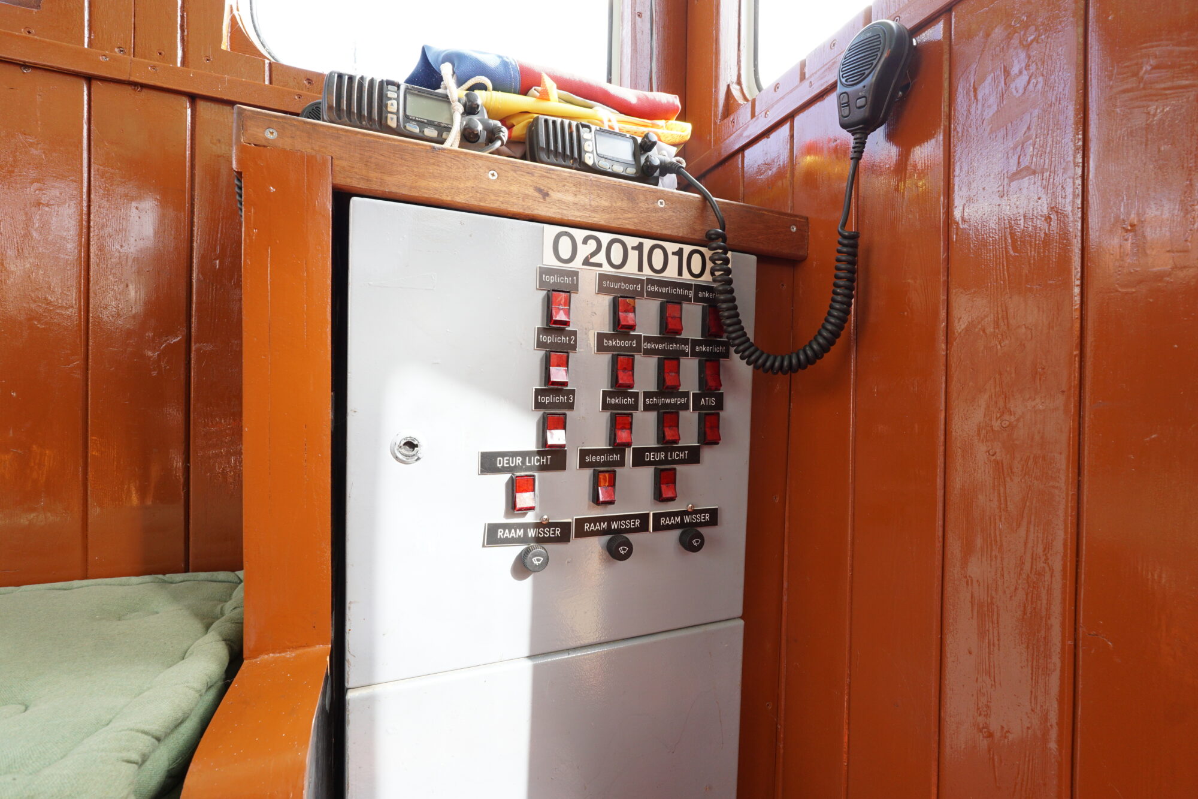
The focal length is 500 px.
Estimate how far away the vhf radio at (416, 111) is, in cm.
54.2
